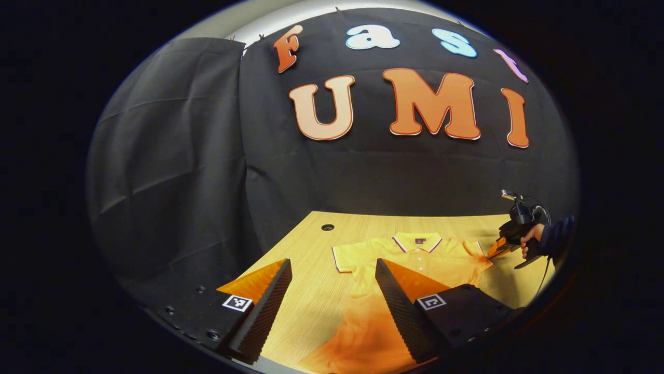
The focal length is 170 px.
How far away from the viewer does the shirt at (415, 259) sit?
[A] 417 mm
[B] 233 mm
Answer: [A]
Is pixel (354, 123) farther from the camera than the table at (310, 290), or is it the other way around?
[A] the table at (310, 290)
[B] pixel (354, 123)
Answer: [B]
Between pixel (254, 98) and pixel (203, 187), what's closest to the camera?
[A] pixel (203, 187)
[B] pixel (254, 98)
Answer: [A]
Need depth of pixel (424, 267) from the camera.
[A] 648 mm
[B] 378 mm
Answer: [B]
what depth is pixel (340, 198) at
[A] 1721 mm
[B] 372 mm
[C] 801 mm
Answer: [C]
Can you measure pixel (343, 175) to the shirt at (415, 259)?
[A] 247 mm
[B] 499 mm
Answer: [B]
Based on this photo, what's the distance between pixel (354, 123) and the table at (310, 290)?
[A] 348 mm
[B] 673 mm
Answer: [B]
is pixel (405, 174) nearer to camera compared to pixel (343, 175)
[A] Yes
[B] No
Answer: [A]
